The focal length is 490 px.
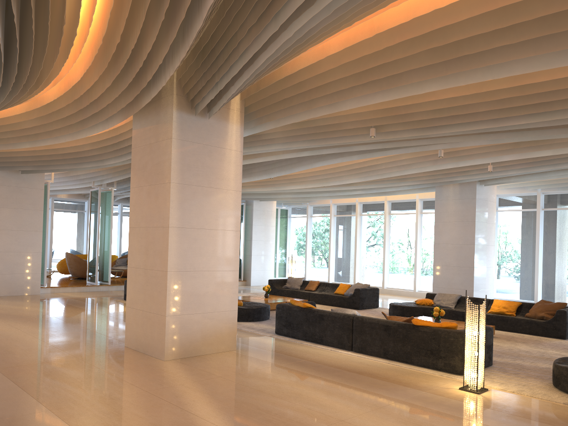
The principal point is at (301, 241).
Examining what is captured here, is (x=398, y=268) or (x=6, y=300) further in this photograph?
(x=398, y=268)

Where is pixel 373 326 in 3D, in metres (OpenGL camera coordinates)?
(1.10, -1.30, -7.52)

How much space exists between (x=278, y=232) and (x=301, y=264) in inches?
68.9

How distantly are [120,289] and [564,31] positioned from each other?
49.8ft

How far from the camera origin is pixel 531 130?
7.67 meters

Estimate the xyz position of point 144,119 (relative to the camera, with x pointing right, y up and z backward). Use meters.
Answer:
(-2.39, 1.86, -7.52)

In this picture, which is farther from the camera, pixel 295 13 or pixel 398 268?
pixel 398 268

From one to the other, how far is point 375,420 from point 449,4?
4.07 m

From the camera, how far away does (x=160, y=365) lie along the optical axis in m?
6.60

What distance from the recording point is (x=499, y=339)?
940 centimetres

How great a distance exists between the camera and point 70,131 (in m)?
8.90

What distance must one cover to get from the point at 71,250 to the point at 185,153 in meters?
18.0

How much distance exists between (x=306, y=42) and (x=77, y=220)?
20.5 meters

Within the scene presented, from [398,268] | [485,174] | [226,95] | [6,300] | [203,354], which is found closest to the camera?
[226,95]

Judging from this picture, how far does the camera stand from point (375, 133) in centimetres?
807

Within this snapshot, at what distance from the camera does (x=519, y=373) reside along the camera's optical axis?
6784 mm

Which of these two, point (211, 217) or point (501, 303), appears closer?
point (211, 217)

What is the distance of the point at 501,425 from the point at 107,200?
14.9 metres

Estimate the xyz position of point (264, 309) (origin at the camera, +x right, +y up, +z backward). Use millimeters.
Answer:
(-800, -1490, -10719)

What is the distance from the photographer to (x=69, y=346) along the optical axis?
7585 mm

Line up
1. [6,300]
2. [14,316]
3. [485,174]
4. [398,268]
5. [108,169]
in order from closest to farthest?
[14,316] < [485,174] < [6,300] < [108,169] < [398,268]

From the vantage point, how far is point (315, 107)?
6.97m

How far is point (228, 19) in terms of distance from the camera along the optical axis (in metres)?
4.88
